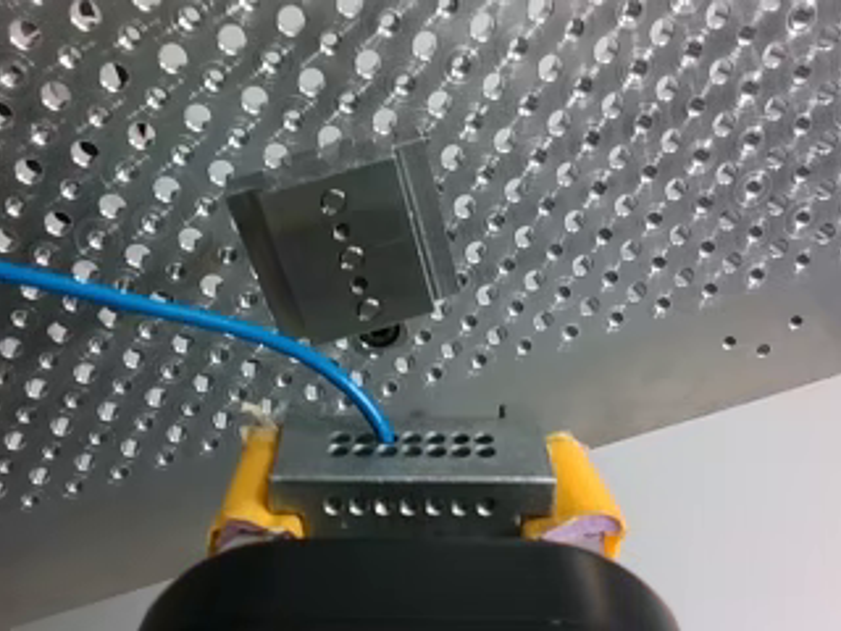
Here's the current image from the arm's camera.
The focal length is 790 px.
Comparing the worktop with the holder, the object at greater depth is the worktop.
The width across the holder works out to 1.7in.
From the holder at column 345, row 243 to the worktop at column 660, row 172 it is 6.8in.
